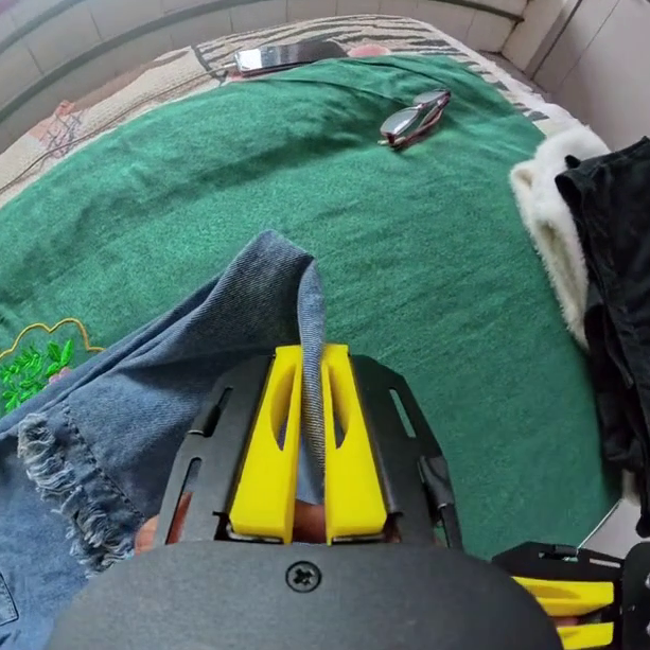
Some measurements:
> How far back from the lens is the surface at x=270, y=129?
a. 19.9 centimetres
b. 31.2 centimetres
b
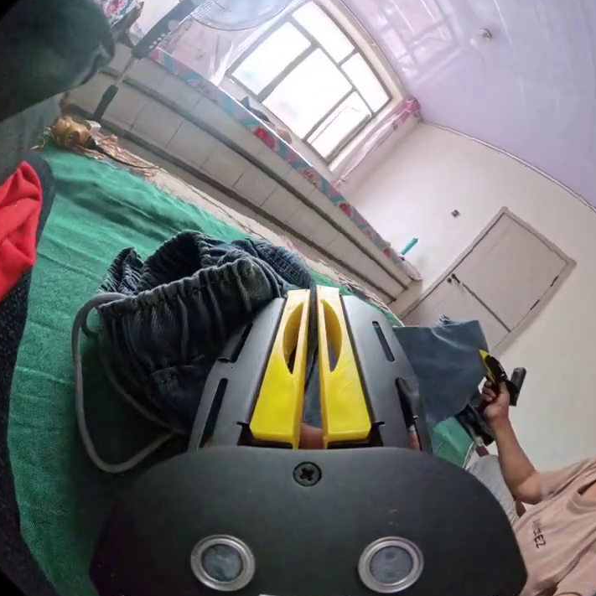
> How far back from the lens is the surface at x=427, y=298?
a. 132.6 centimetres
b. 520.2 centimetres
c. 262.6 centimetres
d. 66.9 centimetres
c
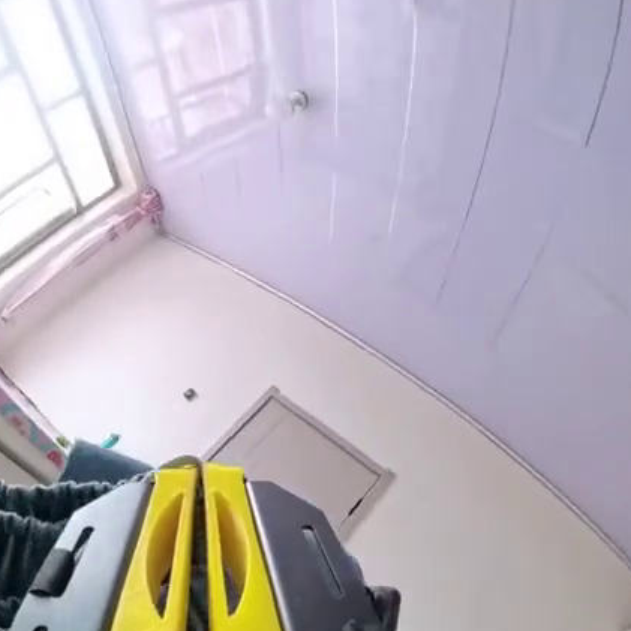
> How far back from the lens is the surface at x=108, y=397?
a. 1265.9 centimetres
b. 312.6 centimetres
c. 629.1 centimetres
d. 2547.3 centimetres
b
